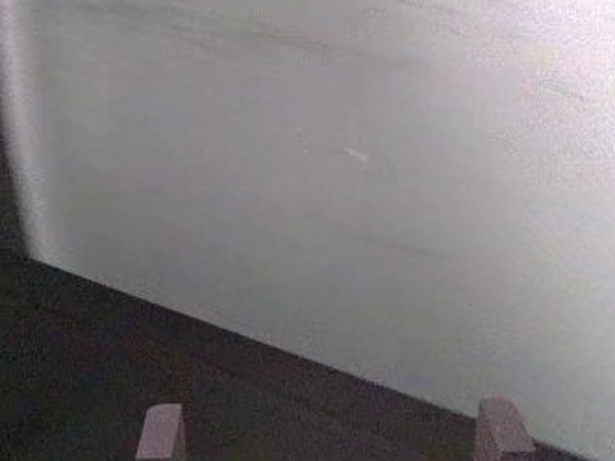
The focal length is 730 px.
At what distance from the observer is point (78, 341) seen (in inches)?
18.67

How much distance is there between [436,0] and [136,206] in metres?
0.455

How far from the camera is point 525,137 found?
65.3 centimetres

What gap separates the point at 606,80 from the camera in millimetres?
605

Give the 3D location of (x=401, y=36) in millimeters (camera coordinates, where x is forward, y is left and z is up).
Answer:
(672, -87, 183)

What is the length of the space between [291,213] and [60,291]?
32.1 cm

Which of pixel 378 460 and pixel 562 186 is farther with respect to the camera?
pixel 562 186

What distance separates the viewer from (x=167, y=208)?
34.70 inches

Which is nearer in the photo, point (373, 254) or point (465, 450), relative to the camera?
point (465, 450)

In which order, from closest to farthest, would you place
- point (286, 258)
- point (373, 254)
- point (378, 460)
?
point (378, 460) < point (373, 254) < point (286, 258)

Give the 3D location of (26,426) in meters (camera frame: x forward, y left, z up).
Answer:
(0.404, 0.153, -0.107)

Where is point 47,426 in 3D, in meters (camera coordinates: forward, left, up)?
(0.404, 0.142, -0.107)

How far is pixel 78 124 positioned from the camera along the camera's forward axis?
906 millimetres

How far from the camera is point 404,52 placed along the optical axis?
0.677 m

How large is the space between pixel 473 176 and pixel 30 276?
15.73 inches

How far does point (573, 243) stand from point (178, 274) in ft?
1.538

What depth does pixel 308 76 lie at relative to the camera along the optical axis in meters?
0.732

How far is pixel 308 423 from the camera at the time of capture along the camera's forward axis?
0.414m

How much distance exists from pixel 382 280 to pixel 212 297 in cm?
23.1

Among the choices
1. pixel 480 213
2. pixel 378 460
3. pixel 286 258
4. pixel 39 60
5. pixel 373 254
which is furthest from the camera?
pixel 39 60

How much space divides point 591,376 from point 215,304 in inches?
16.74

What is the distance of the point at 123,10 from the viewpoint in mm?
814

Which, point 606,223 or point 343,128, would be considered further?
point 343,128
